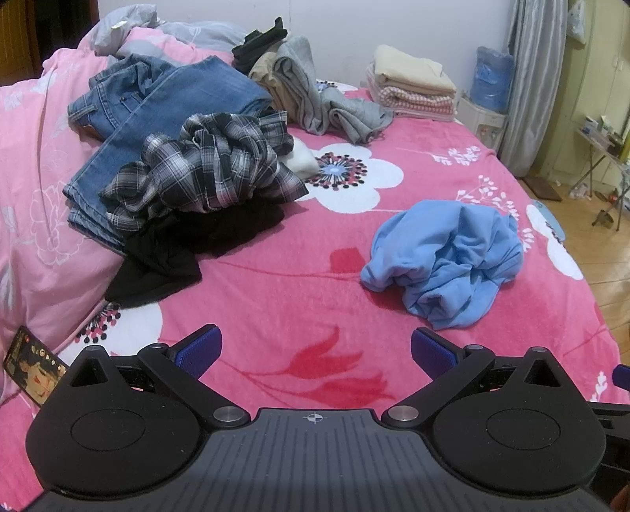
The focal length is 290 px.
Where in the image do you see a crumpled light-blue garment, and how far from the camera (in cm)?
[445,256], 31.7 cm

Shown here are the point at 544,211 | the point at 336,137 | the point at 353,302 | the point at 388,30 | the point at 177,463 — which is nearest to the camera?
the point at 177,463

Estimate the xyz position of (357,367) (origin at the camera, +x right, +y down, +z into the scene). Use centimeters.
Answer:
(4.2, 10.9, 28.6)

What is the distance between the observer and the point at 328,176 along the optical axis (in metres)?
0.510

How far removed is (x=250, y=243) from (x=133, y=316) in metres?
0.185

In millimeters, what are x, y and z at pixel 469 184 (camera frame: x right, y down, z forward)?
(293, -145, 497)

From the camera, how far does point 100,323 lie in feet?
0.976

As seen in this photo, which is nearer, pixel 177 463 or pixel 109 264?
pixel 177 463

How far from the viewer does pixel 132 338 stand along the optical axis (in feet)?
0.951

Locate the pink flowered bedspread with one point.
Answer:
(299,292)

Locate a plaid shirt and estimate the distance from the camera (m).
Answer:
(205, 169), 0.306 m

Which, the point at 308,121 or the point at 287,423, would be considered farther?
the point at 308,121

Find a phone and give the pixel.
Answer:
(34, 364)

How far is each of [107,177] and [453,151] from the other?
667 mm

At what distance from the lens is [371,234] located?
41.2cm

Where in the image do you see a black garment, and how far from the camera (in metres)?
(185, 244), 0.344 metres

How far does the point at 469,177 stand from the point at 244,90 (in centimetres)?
45.7

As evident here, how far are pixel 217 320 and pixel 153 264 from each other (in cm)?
10.4

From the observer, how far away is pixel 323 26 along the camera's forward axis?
1.167 meters

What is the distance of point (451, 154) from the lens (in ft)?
1.867

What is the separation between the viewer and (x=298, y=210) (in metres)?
0.444

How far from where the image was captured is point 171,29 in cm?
50.6
